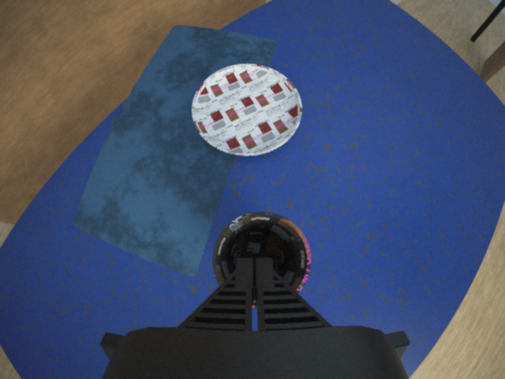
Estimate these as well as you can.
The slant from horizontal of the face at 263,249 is 0°.
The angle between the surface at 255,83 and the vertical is 90°.
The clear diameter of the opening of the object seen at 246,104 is 18.1 cm.
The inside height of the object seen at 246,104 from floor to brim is 1.6 cm.
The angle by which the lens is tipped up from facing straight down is 14°.
